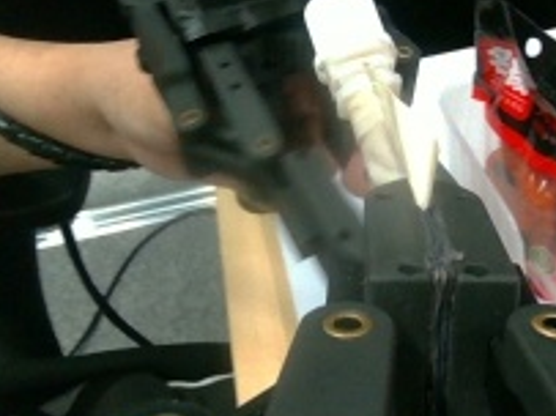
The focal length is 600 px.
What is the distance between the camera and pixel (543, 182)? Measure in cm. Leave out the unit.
26.6
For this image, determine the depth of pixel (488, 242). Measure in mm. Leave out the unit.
84
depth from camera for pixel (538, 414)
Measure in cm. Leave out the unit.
6.2
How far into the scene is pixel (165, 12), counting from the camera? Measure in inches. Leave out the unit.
7.4
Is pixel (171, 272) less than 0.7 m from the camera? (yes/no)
no
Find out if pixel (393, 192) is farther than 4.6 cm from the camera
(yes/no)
yes
